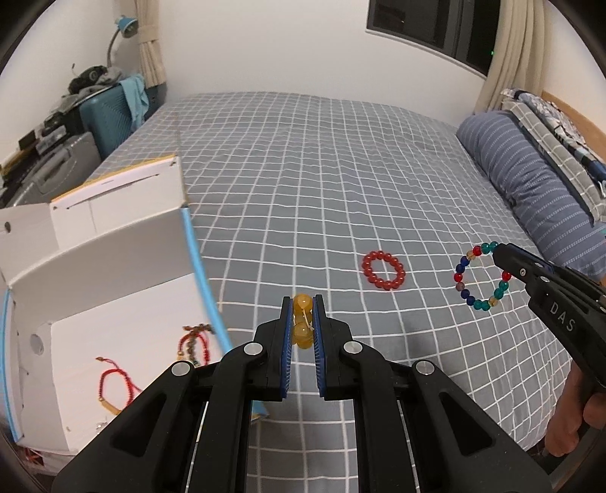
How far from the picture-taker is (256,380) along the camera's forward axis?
6.3 centimetres

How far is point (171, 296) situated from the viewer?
0.935ft

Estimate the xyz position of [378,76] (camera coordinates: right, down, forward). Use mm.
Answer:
(359, -805, 826)

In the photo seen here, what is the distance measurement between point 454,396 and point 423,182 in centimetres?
67.5

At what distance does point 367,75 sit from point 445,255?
0.93 meters

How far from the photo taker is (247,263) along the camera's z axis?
0.34 m

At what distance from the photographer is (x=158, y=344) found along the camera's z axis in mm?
238

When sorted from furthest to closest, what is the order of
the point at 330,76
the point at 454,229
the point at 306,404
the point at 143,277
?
the point at 330,76 → the point at 454,229 → the point at 143,277 → the point at 306,404

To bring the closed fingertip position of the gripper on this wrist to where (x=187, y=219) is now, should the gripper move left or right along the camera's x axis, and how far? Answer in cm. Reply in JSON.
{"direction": "left", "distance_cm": 12.1}

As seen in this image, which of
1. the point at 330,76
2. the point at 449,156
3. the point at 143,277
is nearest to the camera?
the point at 143,277

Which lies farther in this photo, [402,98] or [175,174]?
[402,98]

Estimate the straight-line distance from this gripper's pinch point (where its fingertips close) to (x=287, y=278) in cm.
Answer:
19.9

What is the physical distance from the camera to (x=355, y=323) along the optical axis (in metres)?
0.29

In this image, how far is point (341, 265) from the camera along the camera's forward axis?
0.35m

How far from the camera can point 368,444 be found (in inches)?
1.46

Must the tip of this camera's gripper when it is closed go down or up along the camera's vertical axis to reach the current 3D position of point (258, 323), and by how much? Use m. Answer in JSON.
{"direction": "down", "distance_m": 0.057}

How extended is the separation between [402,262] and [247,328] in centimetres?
27.0

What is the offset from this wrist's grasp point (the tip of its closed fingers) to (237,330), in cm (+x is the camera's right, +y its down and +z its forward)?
(-7.8, 6.6, 13.7)

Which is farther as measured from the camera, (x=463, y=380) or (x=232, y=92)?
(x=232, y=92)

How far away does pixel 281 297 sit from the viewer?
11.96 inches

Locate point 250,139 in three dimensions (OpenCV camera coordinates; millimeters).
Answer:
(-161, -343, 665)

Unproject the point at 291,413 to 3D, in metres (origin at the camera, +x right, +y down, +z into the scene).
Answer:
(-0.011, 0.179, 0.208)

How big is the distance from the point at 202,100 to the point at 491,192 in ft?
4.15

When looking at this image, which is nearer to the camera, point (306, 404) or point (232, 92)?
point (306, 404)

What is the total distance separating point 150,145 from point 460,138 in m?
1.30

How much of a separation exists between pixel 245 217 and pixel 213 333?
0.729 feet

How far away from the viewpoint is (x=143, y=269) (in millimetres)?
260
